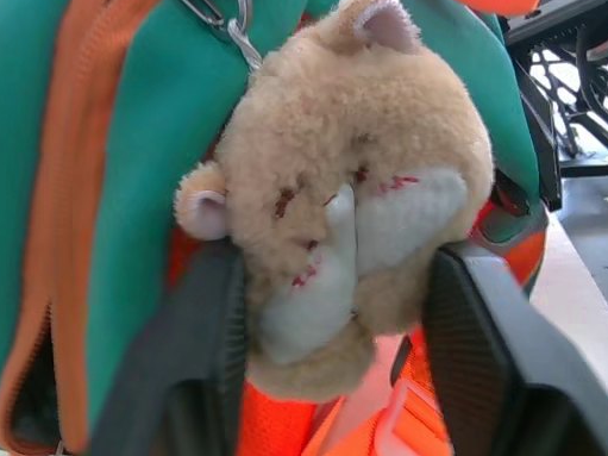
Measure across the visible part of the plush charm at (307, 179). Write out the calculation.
Real size ~ 4.5 cm
Edges: (227, 126), (430, 261)
Size in the image = sqrt((430 - 227)**2 + (261 - 126)**2) = 244 px
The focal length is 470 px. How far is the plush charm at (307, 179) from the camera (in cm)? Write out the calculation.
Depth = focal length * real size / size in the image = 470 * 4.5 / 244 = 8.7 cm
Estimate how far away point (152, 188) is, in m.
0.092
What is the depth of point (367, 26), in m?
0.081
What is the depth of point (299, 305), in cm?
8.6
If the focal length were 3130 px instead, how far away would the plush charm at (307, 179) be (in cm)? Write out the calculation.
Depth = focal length * real size / size in the image = 3130 * 4.5 / 244 = 57.7 cm
